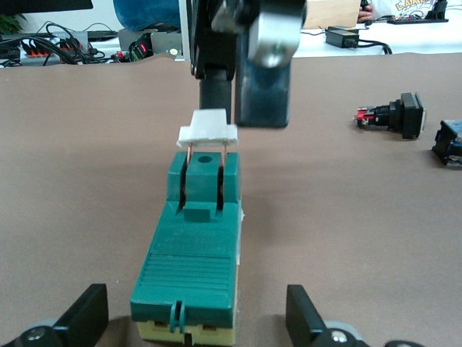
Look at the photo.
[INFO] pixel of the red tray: Not in frame.
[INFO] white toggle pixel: (208, 129)
